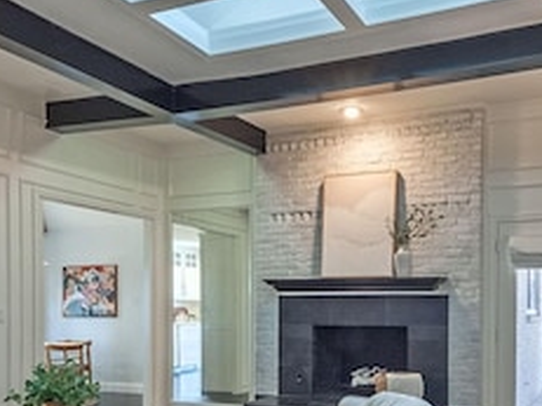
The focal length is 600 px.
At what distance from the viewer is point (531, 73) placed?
4799mm

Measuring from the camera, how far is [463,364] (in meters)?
5.20

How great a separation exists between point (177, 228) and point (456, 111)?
12.7 ft

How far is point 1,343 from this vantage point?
5642 millimetres

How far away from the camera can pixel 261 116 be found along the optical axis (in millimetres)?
6323

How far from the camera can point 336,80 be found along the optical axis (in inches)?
190

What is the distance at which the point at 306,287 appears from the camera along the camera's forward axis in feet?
20.1

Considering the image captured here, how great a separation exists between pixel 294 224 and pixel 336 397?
1.92 m

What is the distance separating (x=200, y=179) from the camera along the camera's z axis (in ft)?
24.4

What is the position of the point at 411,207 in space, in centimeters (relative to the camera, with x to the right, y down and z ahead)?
(141, 7, 577)

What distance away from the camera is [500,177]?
17.8ft

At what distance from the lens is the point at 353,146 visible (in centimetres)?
625

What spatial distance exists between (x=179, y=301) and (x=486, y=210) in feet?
14.7

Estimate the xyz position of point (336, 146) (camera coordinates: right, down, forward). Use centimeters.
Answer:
(74, -53, 636)

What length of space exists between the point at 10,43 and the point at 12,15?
169mm

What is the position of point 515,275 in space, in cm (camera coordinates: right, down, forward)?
(228, 67, 519)
